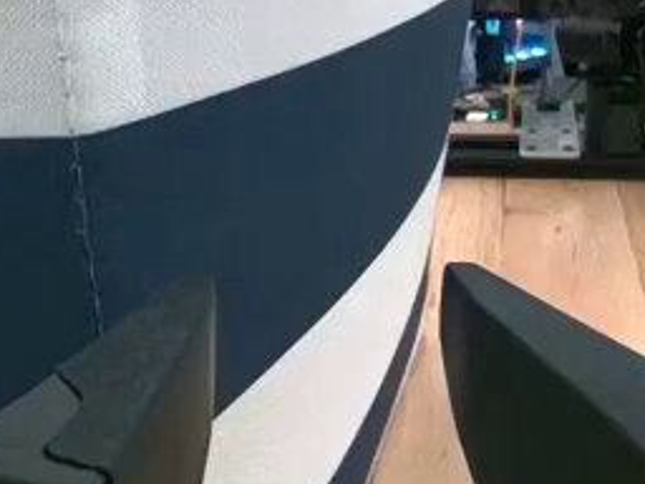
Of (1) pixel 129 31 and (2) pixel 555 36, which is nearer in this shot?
(1) pixel 129 31

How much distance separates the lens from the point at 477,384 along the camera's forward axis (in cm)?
9.4

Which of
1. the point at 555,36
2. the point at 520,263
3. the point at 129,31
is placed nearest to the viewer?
the point at 129,31

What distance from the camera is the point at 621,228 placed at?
591mm

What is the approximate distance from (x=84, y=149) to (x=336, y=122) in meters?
0.085

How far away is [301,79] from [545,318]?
10.1 centimetres

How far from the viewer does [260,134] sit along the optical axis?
0.165 m

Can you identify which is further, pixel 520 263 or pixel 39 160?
pixel 520 263

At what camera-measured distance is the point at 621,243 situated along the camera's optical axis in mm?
570

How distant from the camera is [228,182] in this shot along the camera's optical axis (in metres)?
0.157

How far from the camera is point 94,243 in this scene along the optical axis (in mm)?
133

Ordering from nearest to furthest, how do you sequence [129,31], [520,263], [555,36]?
[129,31], [520,263], [555,36]

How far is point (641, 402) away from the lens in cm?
7.2

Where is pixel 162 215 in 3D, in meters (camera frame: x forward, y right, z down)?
(0.141, -0.028, -0.005)

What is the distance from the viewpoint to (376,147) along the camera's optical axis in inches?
8.88

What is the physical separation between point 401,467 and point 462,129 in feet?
1.466

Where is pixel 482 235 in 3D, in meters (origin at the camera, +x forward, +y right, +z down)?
(0.587, 0.111, -0.006)

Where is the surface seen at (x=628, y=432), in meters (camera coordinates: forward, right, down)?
(0.067, 0.024, 0.015)

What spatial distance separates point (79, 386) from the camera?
7.1cm

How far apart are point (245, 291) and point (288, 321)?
0.022 meters

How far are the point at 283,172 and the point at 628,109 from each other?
23.13 inches

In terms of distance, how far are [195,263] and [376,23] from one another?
0.093 meters
